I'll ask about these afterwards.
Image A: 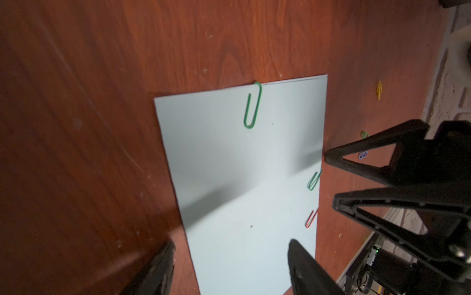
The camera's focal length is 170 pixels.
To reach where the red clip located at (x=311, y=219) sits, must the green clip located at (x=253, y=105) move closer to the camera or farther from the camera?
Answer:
farther
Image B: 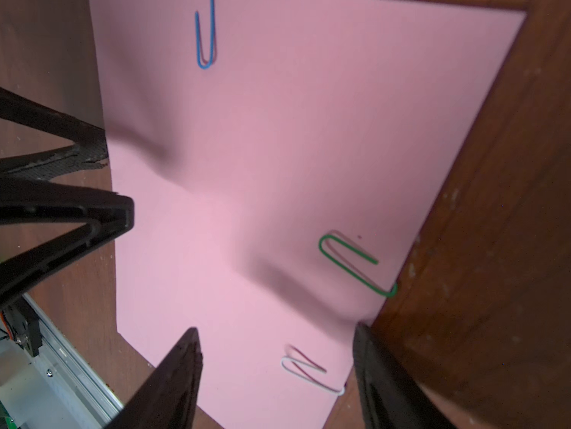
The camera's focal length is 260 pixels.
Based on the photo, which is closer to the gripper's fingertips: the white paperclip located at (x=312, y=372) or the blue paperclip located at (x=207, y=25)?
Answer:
white paperclip
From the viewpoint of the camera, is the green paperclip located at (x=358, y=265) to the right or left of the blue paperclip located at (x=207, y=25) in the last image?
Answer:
right
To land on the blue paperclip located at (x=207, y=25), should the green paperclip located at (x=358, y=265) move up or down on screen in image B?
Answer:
up
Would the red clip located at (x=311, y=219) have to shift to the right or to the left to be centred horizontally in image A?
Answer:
left
